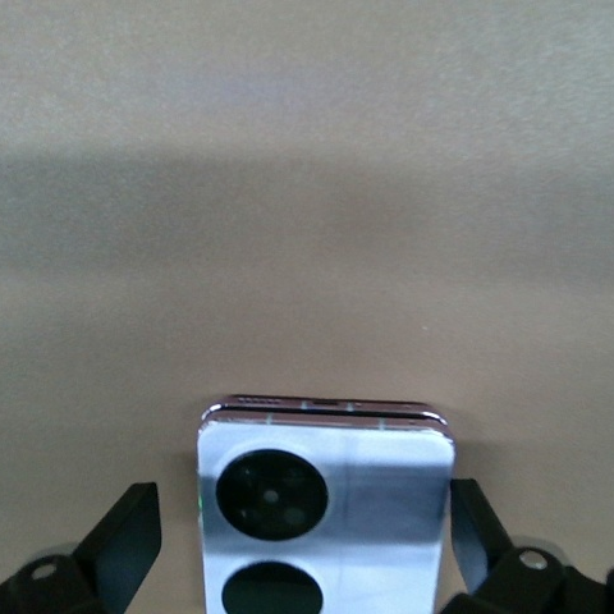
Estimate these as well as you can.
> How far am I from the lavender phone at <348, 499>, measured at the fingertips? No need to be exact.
Around 1 inch.
